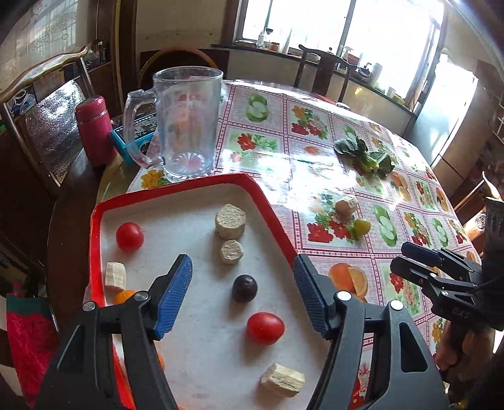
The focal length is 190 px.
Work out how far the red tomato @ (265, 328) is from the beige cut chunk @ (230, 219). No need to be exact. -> 11 cm
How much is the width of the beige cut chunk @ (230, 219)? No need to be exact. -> 3 cm
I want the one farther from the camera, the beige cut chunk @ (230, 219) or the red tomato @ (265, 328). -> the beige cut chunk
